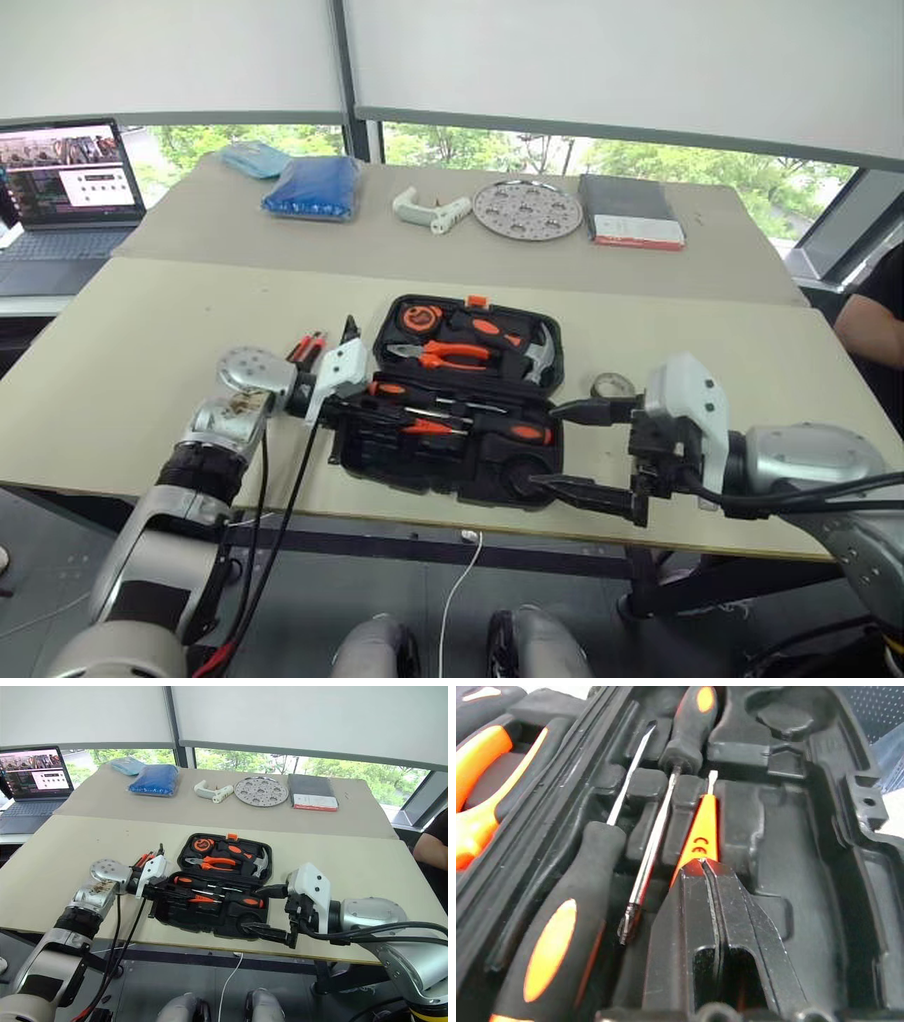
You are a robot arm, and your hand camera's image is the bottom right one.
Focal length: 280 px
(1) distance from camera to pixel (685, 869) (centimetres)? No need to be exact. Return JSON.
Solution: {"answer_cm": 12}
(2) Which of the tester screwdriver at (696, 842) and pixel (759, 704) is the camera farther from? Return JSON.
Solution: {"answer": "pixel (759, 704)"}
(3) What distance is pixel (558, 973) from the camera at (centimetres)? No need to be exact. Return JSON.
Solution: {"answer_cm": 8}
